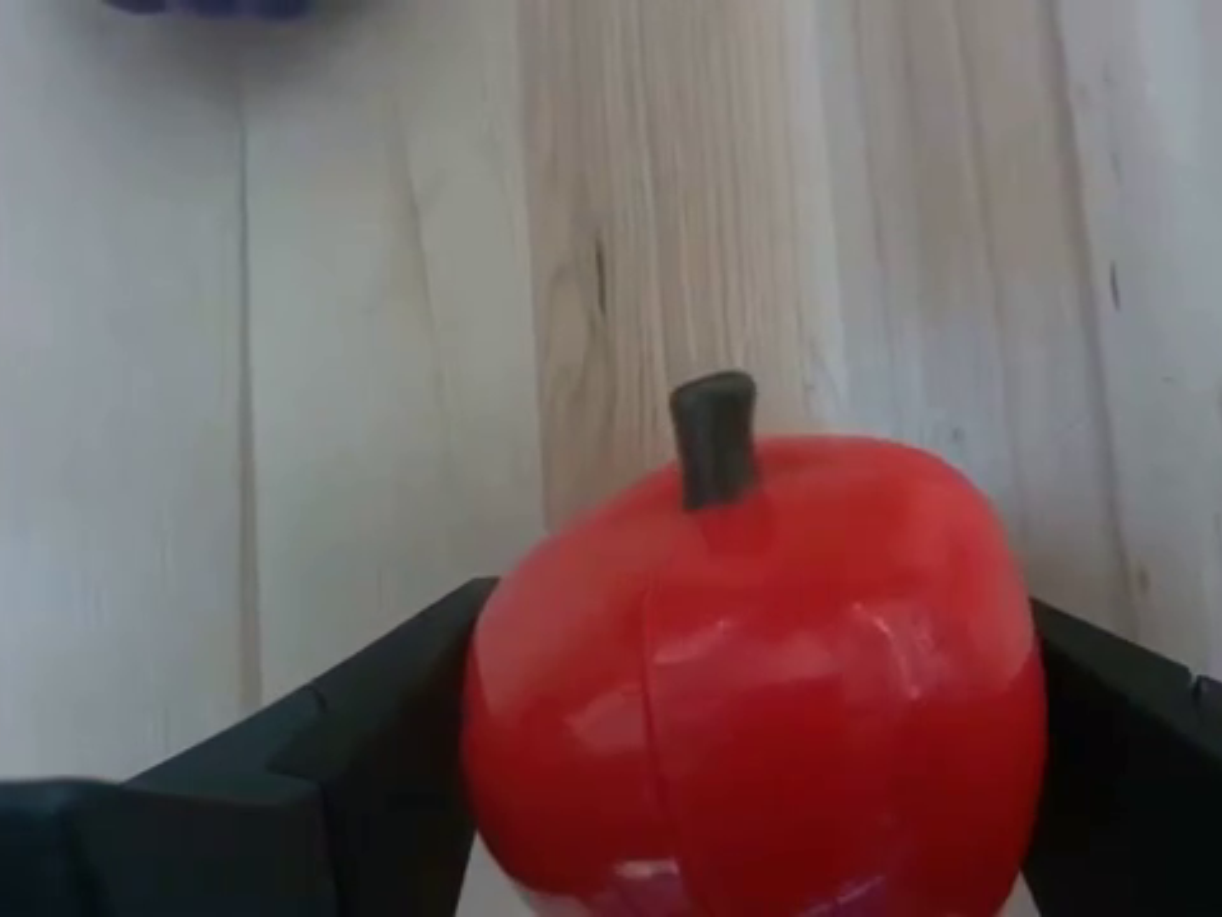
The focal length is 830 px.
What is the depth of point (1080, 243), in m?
0.113
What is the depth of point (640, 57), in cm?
12.1
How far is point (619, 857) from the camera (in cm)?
6.3
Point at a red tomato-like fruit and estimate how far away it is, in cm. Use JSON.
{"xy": [752, 742], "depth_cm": 6.1}
